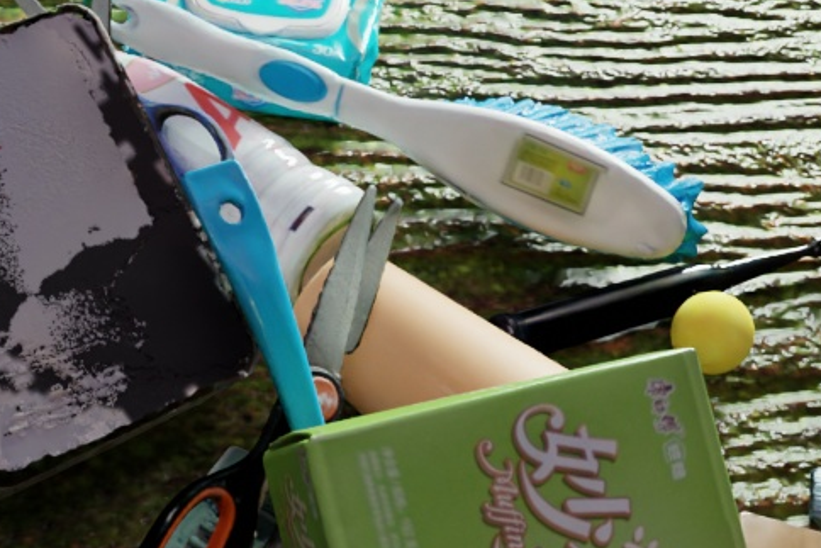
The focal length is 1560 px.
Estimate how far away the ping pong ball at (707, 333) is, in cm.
75.6
